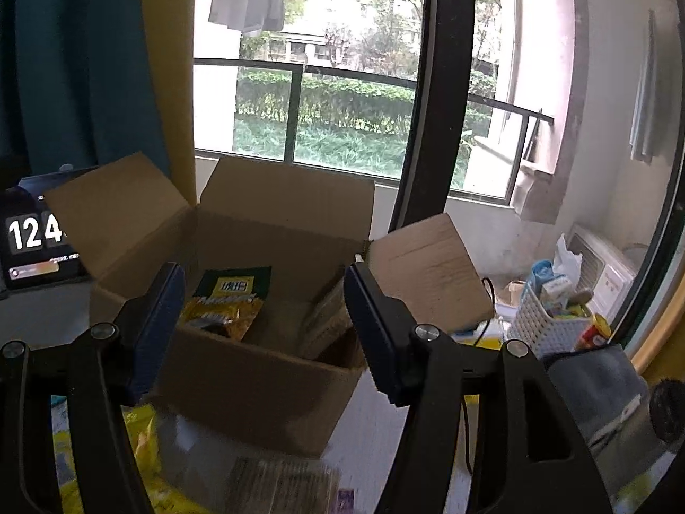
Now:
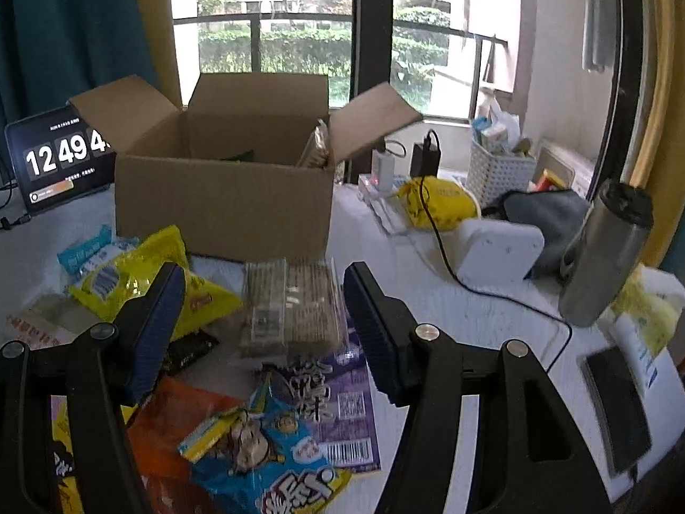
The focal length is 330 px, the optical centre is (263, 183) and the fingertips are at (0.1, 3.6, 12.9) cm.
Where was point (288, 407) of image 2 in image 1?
out of view
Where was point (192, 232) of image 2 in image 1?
[177, 397]
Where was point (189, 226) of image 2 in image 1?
[173, 392]
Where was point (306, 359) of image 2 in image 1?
out of view
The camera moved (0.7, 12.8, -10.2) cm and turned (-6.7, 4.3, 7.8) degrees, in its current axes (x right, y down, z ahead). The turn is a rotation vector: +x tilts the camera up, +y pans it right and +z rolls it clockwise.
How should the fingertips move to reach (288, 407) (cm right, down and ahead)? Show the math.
Match in image 1: out of view, so can't triangulate
Depth ≈ 19.3 cm
Right of the camera ≈ 1.8 cm
Down from the camera ≈ 15.8 cm
From the fingertips = (right, down, depth) - fingertips = (1.8, 15.8, 19.3) - (0.1, 3.6, 12.9) = (1.7, 12.2, 6.4) cm
Would the fingertips close on that exact spot? no
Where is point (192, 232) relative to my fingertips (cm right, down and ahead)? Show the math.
Match in image 1: (177, 397)
Lens distortion: too large to triangulate
Depth ≈ 37.9 cm
Right of the camera ≈ -8.4 cm
Down from the camera ≈ 5.8 cm
From the fingertips = (right, down, depth) - fingertips = (-8.4, 5.8, 37.9) - (0.1, 3.6, 12.9) = (-8.5, 2.2, 25.0) cm
Would the fingertips close on that exact spot? no
